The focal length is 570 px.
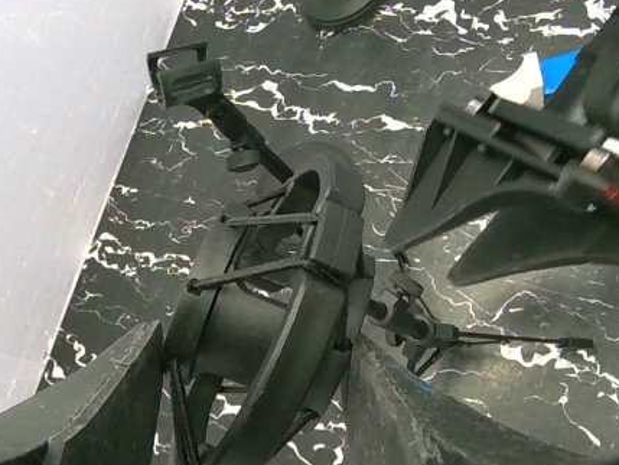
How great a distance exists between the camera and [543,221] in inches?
12.84

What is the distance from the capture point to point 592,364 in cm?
44.6

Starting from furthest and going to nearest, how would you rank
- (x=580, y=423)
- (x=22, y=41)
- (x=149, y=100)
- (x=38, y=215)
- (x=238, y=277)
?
(x=149, y=100), (x=38, y=215), (x=22, y=41), (x=580, y=423), (x=238, y=277)

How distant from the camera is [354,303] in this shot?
141 mm

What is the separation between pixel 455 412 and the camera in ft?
0.295

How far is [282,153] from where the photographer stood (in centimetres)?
59.4

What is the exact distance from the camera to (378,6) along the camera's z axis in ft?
2.076

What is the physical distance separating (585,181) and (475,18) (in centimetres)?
39.0

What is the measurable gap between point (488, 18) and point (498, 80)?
0.230 feet

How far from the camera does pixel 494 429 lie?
83 mm

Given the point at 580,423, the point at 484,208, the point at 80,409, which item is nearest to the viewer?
the point at 80,409

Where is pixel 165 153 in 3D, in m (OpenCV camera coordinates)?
(-0.180, -0.098, 0.700)

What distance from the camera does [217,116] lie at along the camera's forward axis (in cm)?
43.8

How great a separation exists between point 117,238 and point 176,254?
0.325 ft

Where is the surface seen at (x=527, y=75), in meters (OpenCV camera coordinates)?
(0.179, -0.129, 0.492)

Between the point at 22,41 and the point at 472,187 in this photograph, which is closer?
the point at 472,187

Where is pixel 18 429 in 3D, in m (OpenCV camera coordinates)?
(-0.041, 0.028, 0.075)

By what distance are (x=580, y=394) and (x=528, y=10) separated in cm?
35.1

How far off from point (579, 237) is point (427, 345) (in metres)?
0.157

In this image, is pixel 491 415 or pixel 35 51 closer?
pixel 491 415

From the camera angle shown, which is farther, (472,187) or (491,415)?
(491,415)

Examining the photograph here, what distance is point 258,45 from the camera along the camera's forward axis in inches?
27.11

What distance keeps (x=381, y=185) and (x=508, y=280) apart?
0.150 metres
